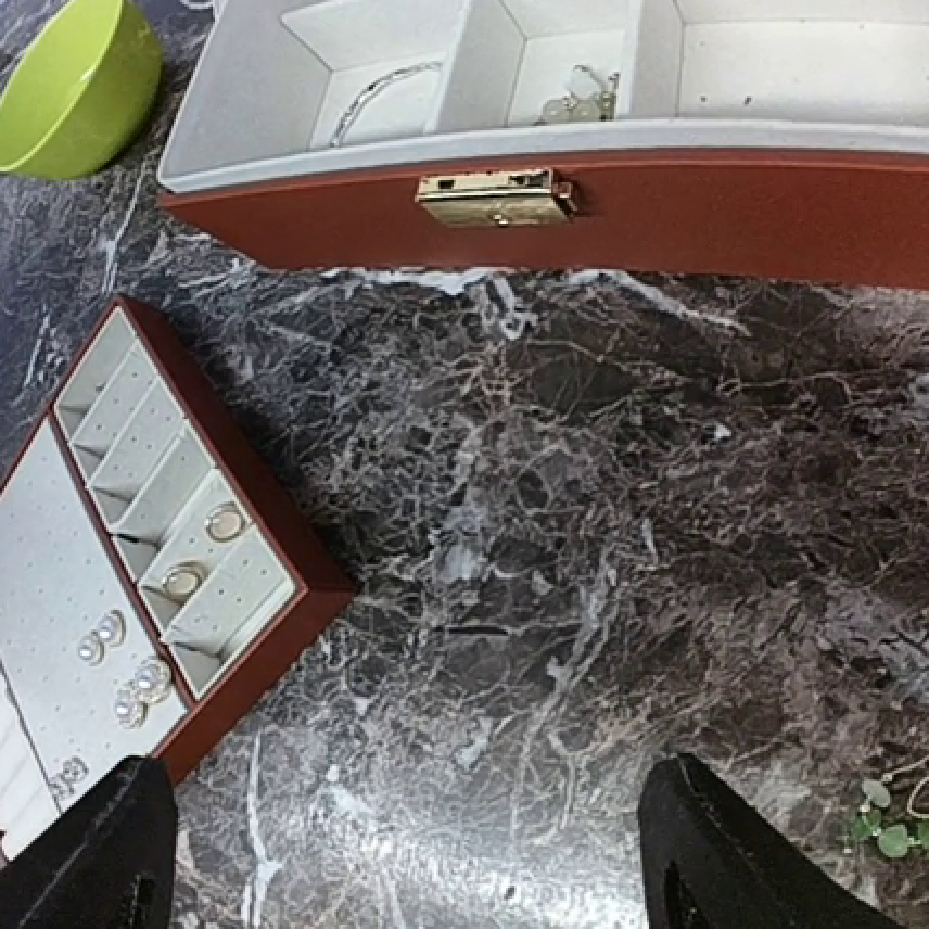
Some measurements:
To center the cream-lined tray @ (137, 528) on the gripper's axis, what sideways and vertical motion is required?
9.3 cm left, 5.1 cm down

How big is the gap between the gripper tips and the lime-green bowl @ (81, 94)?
approximately 31.4 cm

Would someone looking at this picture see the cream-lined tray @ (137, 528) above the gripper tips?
yes

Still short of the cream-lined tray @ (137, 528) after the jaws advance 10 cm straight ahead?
yes

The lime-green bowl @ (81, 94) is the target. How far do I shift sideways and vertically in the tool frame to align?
14.6 cm left, 9.5 cm up

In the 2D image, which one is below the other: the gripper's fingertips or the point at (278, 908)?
the point at (278, 908)

